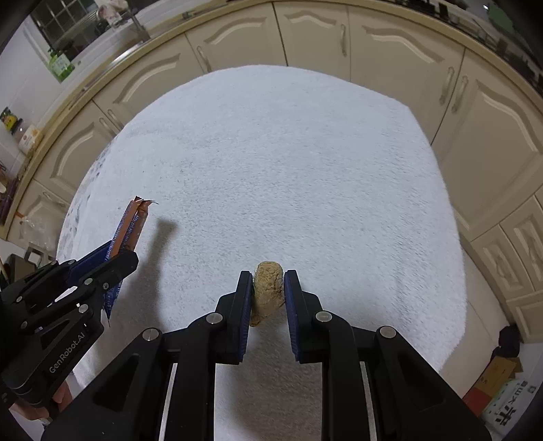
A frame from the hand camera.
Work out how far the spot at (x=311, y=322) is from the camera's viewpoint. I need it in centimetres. About 7.8 cm
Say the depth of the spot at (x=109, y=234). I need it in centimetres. About 19.6 cm
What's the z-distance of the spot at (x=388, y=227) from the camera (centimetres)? About 13.5 cm
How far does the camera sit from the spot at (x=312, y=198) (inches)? About 6.3 in
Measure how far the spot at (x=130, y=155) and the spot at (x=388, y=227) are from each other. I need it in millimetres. About 327 mm
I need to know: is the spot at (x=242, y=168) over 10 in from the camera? No
